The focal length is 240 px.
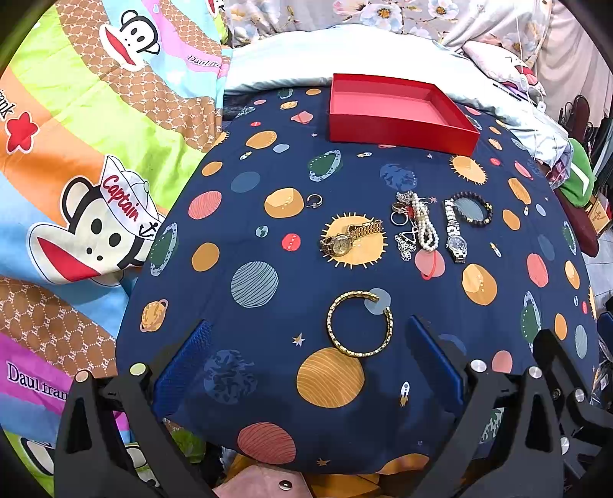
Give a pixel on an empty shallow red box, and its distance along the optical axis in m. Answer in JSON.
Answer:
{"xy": [398, 113], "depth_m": 0.385}

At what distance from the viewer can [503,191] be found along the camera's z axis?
10.38 inches

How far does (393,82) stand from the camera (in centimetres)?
41.0

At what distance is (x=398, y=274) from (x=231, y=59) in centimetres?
92.2

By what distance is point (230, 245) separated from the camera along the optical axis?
0.249 meters

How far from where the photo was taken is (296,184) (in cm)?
29.1

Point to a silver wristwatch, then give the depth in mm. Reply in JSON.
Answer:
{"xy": [453, 233], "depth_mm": 231}

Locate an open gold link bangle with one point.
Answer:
(360,324)

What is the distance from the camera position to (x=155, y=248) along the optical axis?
0.257 m

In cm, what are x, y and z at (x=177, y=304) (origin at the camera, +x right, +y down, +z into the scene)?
(-13.4, 5.8, 21.5)

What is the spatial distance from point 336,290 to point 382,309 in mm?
46

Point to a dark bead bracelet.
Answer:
[473, 208]

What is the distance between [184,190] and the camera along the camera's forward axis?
310 millimetres

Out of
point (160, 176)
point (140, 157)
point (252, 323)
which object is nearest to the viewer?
point (252, 323)

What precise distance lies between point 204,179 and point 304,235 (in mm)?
186

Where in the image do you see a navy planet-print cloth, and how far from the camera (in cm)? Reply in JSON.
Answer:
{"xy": [267, 238], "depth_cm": 25.0}

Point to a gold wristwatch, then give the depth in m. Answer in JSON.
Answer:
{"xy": [346, 238], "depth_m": 0.224}

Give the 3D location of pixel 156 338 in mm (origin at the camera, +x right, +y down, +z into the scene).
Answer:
(-155, 92, 196)

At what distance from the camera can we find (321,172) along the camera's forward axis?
300mm

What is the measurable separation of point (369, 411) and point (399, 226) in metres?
0.189

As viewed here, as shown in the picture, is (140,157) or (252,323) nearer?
(252,323)

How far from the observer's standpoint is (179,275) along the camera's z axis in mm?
234

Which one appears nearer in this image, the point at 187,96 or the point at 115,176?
the point at 115,176
